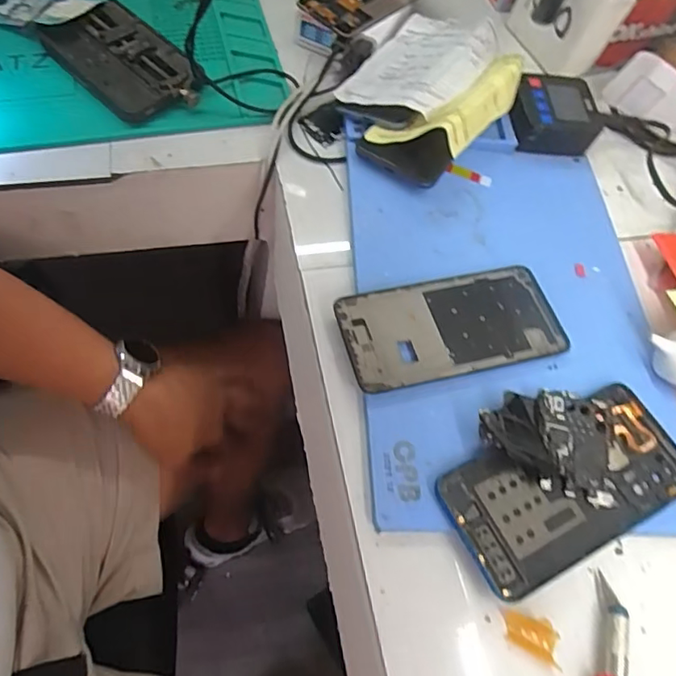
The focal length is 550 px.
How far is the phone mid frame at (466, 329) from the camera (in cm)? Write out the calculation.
Edges: (346, 348), (551, 307)
Real span ≈ 14.9 cm
Span in pixels = √((551 − 346)² + (348 − 307)²) = 209 px
Distance from the camera = focal length × real span / span in pixels = 550 × 14.9 / 209 = 39.2 cm
